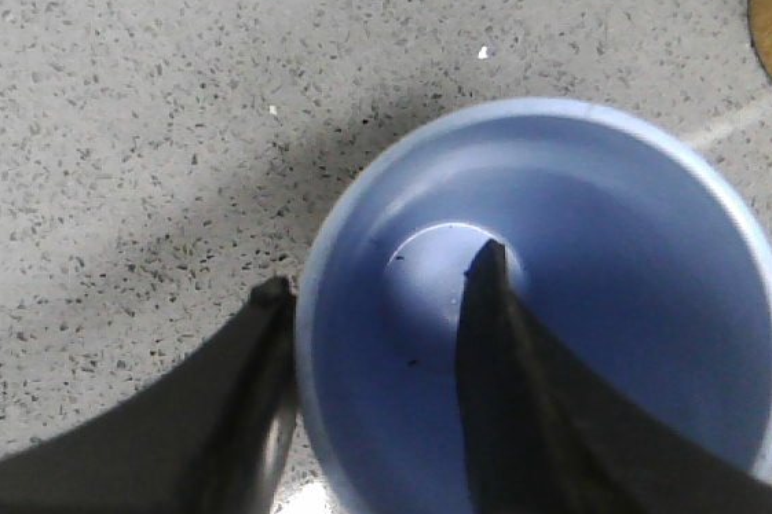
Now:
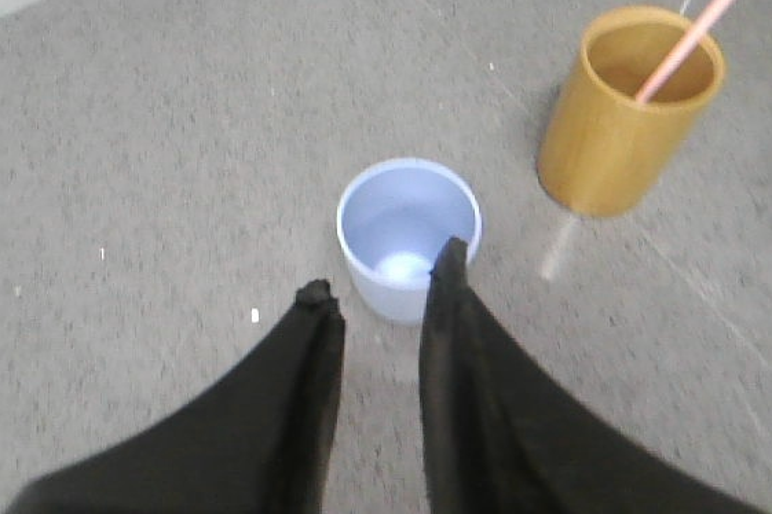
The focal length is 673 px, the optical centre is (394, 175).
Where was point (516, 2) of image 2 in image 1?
out of view
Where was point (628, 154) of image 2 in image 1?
out of view
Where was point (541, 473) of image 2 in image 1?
on the gripper
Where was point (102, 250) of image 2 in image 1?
out of view
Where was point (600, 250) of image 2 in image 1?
out of view
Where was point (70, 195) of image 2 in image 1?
out of view
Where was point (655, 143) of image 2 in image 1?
out of view
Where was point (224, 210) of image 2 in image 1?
[43, 103]
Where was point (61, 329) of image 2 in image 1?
out of view
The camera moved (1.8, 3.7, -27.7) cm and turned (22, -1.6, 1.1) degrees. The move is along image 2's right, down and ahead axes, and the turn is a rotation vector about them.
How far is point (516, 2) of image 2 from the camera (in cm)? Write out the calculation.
Match in image 1: out of view, so can't triangulate
Depth ≈ 59.4 cm
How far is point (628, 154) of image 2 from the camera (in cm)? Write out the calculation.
Match in image 1: out of view, so can't triangulate
Depth ≈ 40.9 cm
